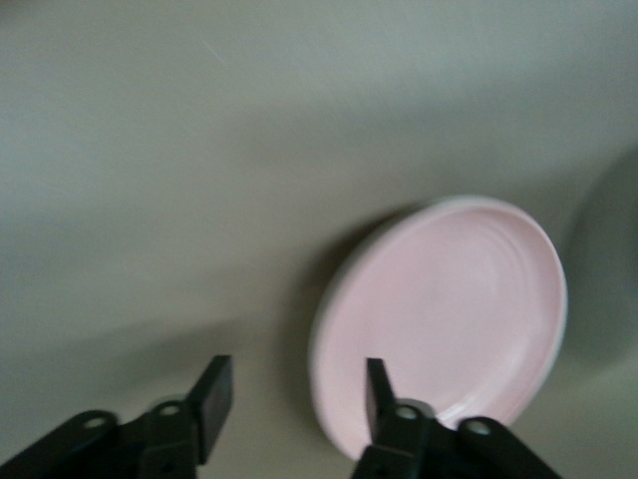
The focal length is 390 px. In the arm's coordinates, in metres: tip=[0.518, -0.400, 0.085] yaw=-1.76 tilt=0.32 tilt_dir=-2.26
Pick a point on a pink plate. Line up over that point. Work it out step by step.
Pink plate: at (453, 296)
Where the gripper would land: (267, 311)
Offset right in the picture ~ 0.126 m
Offset up in the picture ~ -0.001 m
Picture right, in the arm's axes = (cos(yaw), sin(yaw)) = (cos(-1.76), sin(-1.76)) = (-0.188, -0.982)
Picture up, in the arm's axes = (-sin(yaw), cos(yaw)) = (0.982, -0.188)
Move = offset right * picture right + offset up * picture up = 0.126 * (-0.188, -0.982) + (-0.001) * (0.982, -0.188) = (-0.025, -0.124) m
Goal = tip + move = (0.518, -0.400) + (-0.025, -0.124) = (0.493, -0.524) m
Length of the move = sqrt((-0.025)**2 + (-0.124)**2) = 0.126 m
Lined up to begin with (within 0.02 m)? 0.126 >= 0.02, so no
